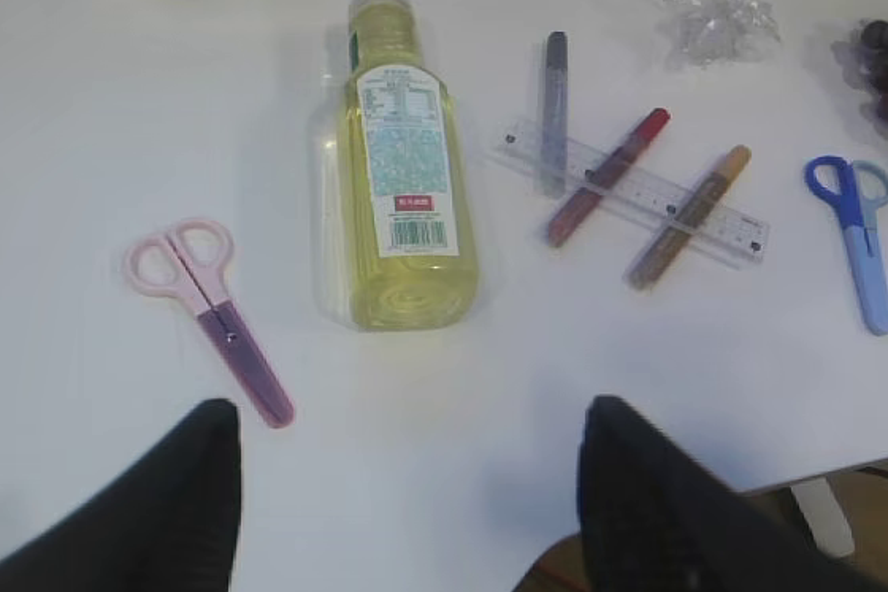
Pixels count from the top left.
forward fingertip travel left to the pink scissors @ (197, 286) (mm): 262
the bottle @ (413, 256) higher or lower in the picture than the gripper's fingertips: higher
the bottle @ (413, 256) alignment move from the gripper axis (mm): right 3; down 58
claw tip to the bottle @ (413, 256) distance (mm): 234
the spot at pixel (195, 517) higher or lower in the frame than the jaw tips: lower
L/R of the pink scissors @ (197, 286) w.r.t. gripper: left
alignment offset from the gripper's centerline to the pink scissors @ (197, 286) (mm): left 106; down 89
